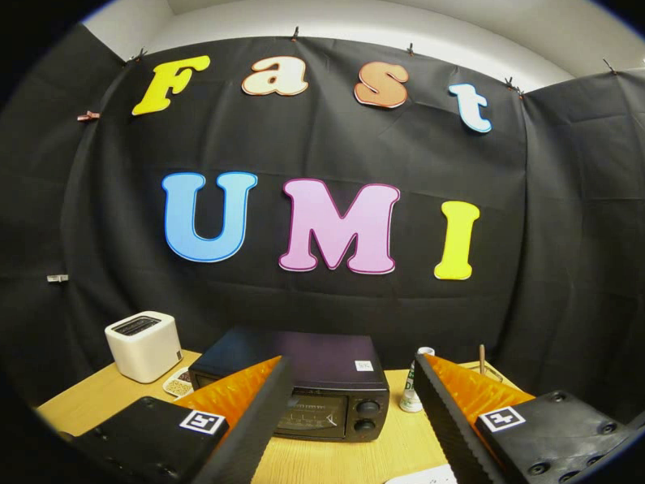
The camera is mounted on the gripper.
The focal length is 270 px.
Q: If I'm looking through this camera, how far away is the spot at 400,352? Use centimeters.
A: 81.1
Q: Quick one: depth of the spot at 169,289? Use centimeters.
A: 77.5
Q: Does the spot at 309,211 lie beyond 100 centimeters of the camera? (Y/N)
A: N
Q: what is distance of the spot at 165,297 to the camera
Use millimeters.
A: 773
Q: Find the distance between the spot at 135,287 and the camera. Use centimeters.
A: 76.4
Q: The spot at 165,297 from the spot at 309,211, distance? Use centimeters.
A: 58.9
